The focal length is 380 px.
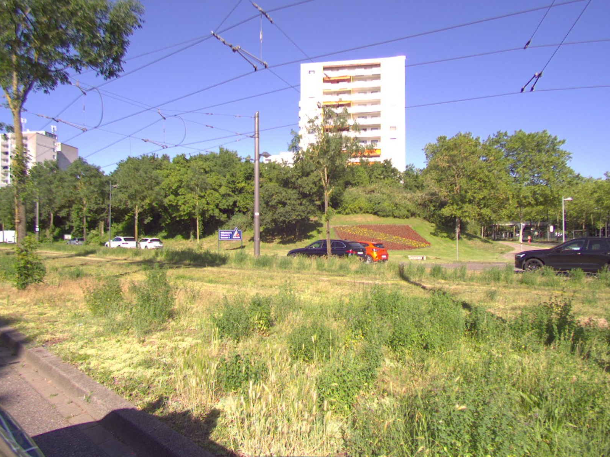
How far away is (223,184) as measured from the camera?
48213 mm

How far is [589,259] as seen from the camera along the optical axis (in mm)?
15484

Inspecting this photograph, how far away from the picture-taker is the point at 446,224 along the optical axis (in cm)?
4563

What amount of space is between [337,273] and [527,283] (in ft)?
19.7

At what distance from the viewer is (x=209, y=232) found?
160 feet

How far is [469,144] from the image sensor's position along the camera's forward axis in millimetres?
40753

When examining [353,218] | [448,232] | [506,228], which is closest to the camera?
[448,232]

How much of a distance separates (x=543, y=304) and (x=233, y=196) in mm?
42801

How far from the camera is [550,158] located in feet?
205

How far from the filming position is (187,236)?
51837mm

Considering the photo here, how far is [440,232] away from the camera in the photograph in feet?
142

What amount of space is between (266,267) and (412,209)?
33.9 metres

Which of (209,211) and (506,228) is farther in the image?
(506,228)

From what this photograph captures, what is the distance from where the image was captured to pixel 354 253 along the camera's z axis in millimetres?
17089

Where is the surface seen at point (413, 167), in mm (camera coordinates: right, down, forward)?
(16894, -9165, 59271)

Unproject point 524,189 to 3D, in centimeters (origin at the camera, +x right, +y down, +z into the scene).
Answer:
(3662, -627, 6385)

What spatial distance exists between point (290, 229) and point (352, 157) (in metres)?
27.5

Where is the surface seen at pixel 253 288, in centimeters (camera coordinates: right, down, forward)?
(-140, 159, 1034)

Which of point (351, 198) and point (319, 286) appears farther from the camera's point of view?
point (351, 198)

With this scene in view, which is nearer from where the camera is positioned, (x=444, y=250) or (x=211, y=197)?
(x=444, y=250)

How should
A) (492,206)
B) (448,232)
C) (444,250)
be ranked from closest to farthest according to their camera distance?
(444,250) < (492,206) < (448,232)

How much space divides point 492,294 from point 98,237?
68440mm

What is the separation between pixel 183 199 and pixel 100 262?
24.9 m
